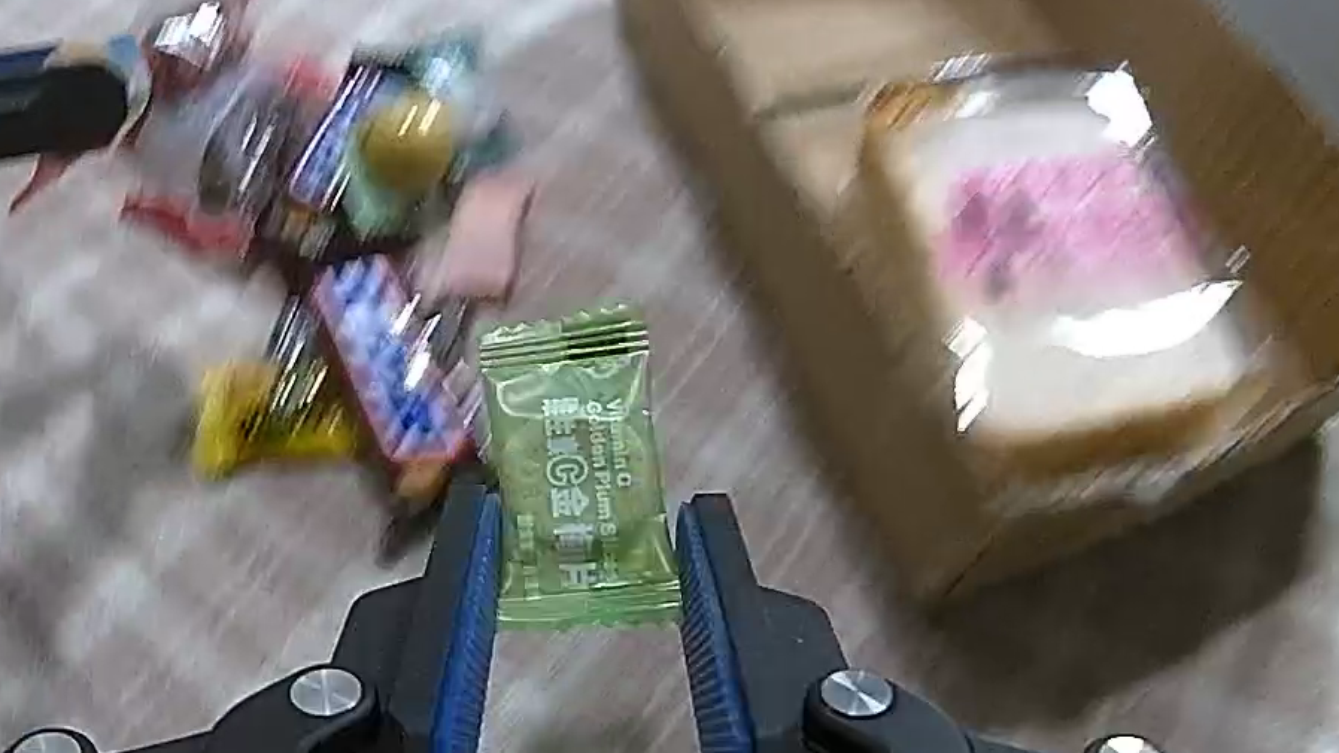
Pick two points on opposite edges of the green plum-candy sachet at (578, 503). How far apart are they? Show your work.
Physical size: about 4.3 cm
Endpoints: (560, 318), (591, 627)
Size in the image = sqrt((591 - 560)^2 + (627 - 318)^2) = 311 px
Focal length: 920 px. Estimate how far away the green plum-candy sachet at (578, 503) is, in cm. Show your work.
Distance from the camera = focal length * physical size / size in the image = 920 * 4.3 / 311 = 12.7 cm
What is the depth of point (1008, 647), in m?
0.187
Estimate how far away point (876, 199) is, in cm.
23.9
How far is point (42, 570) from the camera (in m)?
0.203
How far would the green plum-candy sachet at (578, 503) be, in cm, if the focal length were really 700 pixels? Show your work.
Distance from the camera = focal length * physical size / size in the image = 700 * 4.3 / 311 = 9.7 cm
